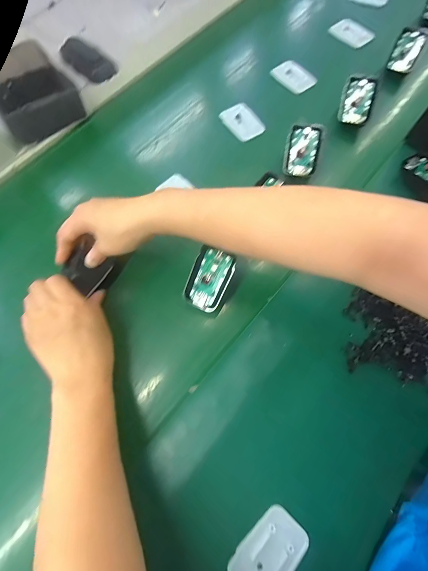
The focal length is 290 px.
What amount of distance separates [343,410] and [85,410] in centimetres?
25.1

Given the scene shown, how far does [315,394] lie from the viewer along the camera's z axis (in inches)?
12.27

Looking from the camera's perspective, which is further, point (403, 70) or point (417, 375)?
point (403, 70)

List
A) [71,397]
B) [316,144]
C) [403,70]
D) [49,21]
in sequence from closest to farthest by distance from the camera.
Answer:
[71,397] → [316,144] → [403,70] → [49,21]

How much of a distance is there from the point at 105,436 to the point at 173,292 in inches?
6.93

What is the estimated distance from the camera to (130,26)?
1.801 feet

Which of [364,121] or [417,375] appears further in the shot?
[364,121]

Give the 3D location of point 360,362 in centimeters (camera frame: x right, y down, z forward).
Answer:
(15.9, 8.4, 31.6)

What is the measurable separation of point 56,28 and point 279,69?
42.8 cm

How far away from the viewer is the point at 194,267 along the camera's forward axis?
33.4 cm

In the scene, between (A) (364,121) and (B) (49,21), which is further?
(B) (49,21)

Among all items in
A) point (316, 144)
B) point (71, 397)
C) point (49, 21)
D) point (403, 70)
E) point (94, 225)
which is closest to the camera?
point (71, 397)

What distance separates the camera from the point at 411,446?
10.97 inches

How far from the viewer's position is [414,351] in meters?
0.31

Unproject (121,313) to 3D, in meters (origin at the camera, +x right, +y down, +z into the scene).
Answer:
(-0.110, 0.033, 0.347)

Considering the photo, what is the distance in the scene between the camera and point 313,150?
1.272 feet

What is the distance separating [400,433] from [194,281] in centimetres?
25.7

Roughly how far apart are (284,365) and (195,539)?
0.590 feet

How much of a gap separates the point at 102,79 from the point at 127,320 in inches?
16.46

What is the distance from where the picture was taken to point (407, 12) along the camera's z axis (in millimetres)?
535

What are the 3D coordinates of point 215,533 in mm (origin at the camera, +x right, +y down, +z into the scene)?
(1, 225, 265)

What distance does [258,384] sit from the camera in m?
0.32

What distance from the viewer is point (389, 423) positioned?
29.0 cm
